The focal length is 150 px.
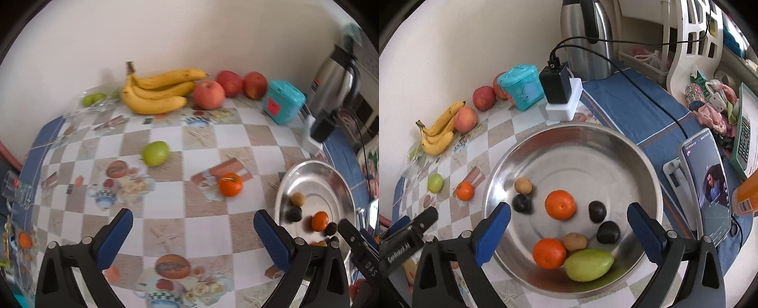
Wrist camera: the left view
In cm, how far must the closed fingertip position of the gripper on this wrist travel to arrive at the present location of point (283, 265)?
9.4

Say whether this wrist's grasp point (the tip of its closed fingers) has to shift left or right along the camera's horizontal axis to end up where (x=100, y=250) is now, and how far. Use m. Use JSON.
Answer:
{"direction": "left", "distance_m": 0.048}

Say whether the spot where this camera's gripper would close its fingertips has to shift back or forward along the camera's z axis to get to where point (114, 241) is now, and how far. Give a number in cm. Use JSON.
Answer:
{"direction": "back", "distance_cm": 5.8}

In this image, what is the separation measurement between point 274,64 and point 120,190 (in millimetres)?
547

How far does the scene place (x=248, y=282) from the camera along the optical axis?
15.2cm

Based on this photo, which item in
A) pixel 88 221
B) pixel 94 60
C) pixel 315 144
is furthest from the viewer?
pixel 94 60

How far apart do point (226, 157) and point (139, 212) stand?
17.9 centimetres

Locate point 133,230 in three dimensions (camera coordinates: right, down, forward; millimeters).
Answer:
(-92, 101, 202)

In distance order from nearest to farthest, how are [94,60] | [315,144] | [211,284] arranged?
[211,284]
[315,144]
[94,60]

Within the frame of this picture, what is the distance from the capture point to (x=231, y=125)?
29.4cm

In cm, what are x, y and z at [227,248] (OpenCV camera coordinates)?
(5.3, 11.9, 18.3)

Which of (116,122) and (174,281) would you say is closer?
(174,281)

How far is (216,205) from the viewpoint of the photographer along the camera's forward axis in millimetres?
217

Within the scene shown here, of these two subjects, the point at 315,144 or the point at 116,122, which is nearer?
the point at 315,144

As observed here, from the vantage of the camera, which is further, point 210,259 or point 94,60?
point 94,60

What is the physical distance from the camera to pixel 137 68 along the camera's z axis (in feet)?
1.111

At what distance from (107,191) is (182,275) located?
0.634 ft

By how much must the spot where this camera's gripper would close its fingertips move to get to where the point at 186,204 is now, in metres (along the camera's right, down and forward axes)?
(-0.008, 0.024, 0.090)

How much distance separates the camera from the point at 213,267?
17.0 centimetres

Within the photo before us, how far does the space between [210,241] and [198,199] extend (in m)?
0.068

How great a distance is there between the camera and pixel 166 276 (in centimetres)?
16.5

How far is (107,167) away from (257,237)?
0.299 meters

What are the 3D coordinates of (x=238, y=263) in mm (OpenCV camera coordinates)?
(68, 141, 170)

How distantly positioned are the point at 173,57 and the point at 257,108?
27.2 cm

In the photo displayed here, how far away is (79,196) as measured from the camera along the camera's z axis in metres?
0.230

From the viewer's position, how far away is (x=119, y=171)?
0.835 ft

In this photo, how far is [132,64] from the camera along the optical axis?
0.913ft
